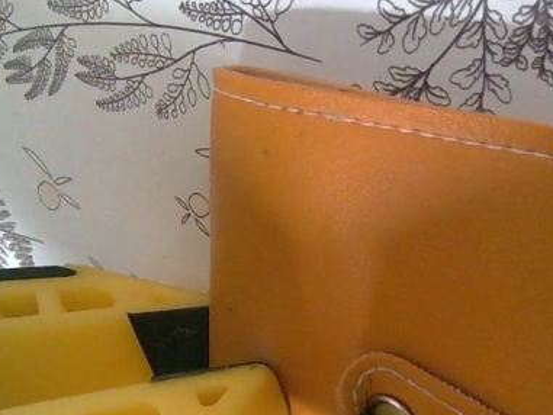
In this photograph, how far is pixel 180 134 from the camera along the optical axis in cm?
12.2

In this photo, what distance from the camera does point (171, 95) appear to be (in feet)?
0.39

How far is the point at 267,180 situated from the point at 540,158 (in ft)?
0.14

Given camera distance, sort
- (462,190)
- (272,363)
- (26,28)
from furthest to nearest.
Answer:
(26,28), (272,363), (462,190)

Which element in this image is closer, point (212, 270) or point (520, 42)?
point (520, 42)

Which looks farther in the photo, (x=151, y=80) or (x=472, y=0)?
(x=151, y=80)

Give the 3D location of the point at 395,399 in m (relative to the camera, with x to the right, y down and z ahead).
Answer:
(0.018, 0.030, 0.085)

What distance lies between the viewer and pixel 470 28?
8.1 centimetres

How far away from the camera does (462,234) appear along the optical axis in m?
0.07

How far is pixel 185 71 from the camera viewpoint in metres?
0.12

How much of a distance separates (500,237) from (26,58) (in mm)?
120

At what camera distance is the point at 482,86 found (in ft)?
0.27

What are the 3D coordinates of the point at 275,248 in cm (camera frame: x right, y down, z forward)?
(0.0, 0.7, 9.5)

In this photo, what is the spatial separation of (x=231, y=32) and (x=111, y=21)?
1.24 inches

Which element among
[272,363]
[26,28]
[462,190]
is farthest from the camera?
[26,28]

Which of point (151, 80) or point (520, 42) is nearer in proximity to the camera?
point (520, 42)

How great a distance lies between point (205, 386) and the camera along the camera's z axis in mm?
94

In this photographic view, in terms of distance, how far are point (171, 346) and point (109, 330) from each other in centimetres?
1.3

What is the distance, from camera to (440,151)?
7.4 cm

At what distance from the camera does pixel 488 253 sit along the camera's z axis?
7.3cm

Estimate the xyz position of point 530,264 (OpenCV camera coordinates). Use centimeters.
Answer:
(3.3, 0.7, 7.0)

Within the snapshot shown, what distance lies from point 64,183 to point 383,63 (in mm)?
94

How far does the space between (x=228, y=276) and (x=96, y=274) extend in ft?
0.13
